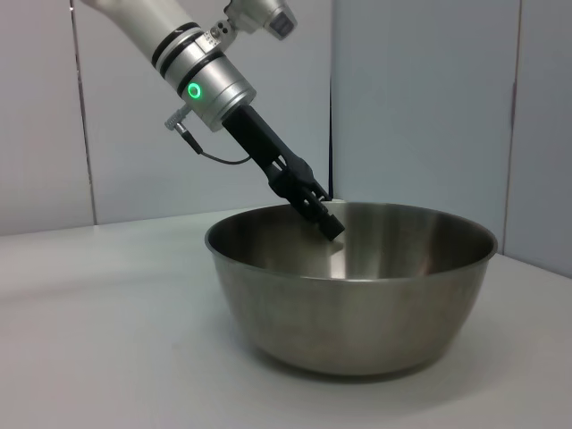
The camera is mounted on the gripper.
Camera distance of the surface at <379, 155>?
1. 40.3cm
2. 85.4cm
2
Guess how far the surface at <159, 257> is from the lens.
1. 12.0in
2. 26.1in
2
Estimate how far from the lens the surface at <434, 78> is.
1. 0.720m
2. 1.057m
1
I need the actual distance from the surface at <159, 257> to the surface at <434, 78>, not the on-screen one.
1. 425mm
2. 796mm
1
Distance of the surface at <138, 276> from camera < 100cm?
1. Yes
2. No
1
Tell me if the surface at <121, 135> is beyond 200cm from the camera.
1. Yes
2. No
2
